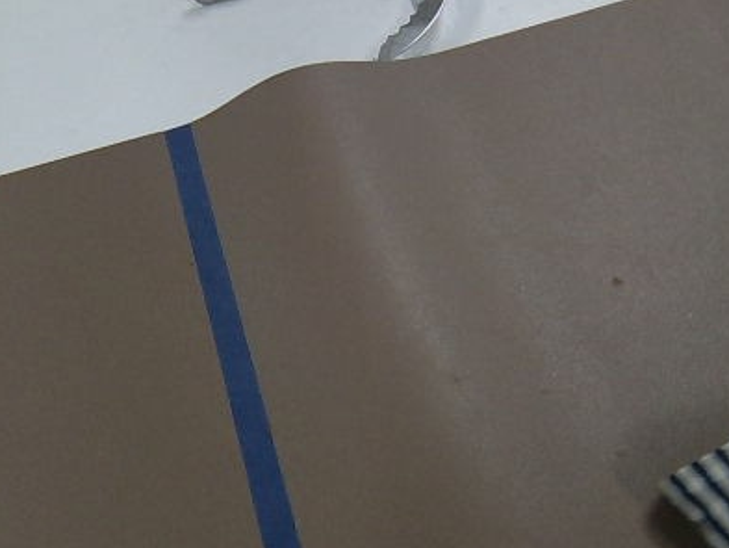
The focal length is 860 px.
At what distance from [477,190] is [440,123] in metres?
0.033

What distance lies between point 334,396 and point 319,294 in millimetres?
37

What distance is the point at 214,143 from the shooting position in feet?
1.051

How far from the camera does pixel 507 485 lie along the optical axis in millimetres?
240

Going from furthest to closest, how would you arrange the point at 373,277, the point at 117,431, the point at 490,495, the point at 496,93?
1. the point at 496,93
2. the point at 373,277
3. the point at 117,431
4. the point at 490,495

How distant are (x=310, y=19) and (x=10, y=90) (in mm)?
179

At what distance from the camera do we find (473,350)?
265mm

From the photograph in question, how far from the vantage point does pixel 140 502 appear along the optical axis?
0.807 feet

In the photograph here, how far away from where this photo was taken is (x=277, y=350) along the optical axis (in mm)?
270

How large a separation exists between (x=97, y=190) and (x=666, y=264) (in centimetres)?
19.8

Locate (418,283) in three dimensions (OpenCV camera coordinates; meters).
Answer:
(0.017, 0.003, 0.280)

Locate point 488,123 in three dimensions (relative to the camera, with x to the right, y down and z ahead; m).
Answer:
(0.044, -0.054, 0.316)

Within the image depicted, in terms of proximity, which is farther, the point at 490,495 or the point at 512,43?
the point at 512,43

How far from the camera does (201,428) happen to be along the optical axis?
25.7cm

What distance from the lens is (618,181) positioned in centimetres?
29.7

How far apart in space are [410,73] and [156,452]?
0.170 m

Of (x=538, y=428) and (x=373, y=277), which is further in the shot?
(x=373, y=277)

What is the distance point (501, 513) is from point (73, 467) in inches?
5.00

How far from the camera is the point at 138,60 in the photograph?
50.6cm

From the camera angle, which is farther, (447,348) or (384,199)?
(384,199)

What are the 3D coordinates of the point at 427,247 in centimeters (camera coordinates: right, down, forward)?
(2.1, -0.8, 28.7)

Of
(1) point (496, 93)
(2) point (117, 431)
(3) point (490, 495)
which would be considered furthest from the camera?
(1) point (496, 93)

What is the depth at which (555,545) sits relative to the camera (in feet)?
0.755
